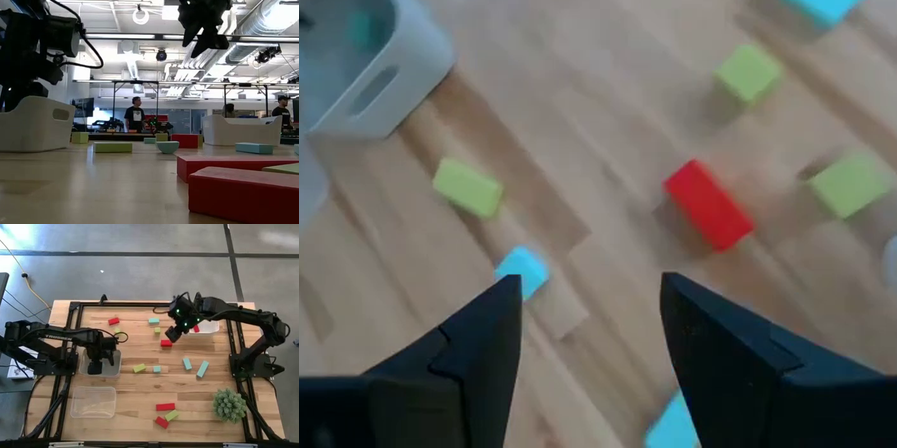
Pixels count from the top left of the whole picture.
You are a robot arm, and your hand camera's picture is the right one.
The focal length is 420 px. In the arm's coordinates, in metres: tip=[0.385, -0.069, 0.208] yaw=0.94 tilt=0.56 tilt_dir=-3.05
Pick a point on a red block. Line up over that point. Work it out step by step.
Red block: at (708, 205)
Going straight down, the gripper lands at: (684, 256)
Gap right in the picture ≈ 0.019 m
Gap up in the picture ≈ 0.036 m
Picture right, in the arm's axes = (cos(yaw), sin(yaw)) = (cos(0.94), sin(0.94)) = (0.590, 0.808)
Picture up, in the arm's axes = (-sin(yaw), cos(yaw)) = (-0.808, 0.590)
Move = gap right × picture right + gap up × picture up = 0.019 × (0.590, 0.808) + 0.036 × (-0.808, 0.590) = (-0.018, 0.037) m
Target = tip + move = (0.385, -0.069) + (-0.018, 0.037) = (0.367, -0.032) m
Distance to move = √((-0.018)² + 0.037²) = 0.041 m
Lined up before moving (within 0.02 m)? 0.041 ≥ 0.02, so no
